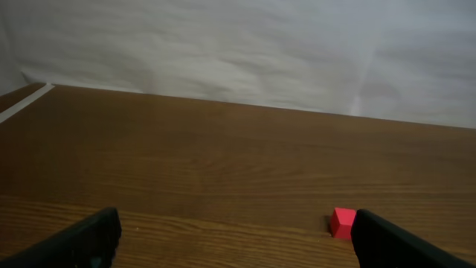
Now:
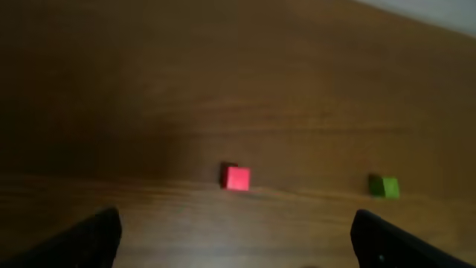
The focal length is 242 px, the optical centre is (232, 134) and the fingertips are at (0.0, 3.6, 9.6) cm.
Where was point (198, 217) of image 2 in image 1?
[317, 259]
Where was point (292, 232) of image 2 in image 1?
out of view
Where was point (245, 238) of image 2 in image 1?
out of view
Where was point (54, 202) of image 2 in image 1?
[187, 237]
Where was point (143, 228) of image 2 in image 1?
[262, 265]
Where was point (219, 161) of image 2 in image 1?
[322, 215]
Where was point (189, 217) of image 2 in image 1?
[307, 259]
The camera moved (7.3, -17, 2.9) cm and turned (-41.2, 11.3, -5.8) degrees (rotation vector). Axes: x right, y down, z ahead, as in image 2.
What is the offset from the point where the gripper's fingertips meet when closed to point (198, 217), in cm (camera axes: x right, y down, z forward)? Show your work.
In image 1: (317, 259)
Lens distortion: small
Corrected for the turn = (317, 259) rotated by (41.2, -11.3, 5.8) degrees = (257, 77)
Parallax in y = 77 - 217 = -140 px
Pixels from centre = 77 - 134 = -57 px
Depth = (focal length · move down - pixels from centre · move ahead) / parallax = (242 · (-17) - (-57) · 2.9) / (-140) = (-4114 - (-165.3)) / (-140) = -3948.7 / (-140) = 28.2 cm
Right of the camera = (x - centre x) · depth / focal length = (198 - 232) · 28.2 / 242 = -4.0 cm
Down from the camera = (y - centre y) · depth / focal length = (217 - 134) · 28.2 / 242 = 9.7 cm
From the fingertips = (right, down, depth) - fingertips = (-4.0, 9.7, 28.2) - (0.0, 3.6, 9.6) = (-4.0, 6.1, 18.6) cm
Would the fingertips close on that exact spot? no
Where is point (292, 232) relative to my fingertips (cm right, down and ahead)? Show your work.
In image 1: out of view, so can't triangulate
Estimated depth ≈ 31.0 cm
Right of the camera = (x - centre x) · depth / focal length = (292 - 232) · 31.0 / 242 = 7.7 cm
Down from the camera = (y - centre y) · depth / focal length = (232 - 134) · 31.0 / 242 = 12.6 cm
From the fingertips = (right, down, depth) - fingertips = (7.7, 12.6, 31.0) - (0.0, 3.6, 9.6) = (7.7, 9.0, 21.4) cm
Would the fingertips close on that exact spot? no
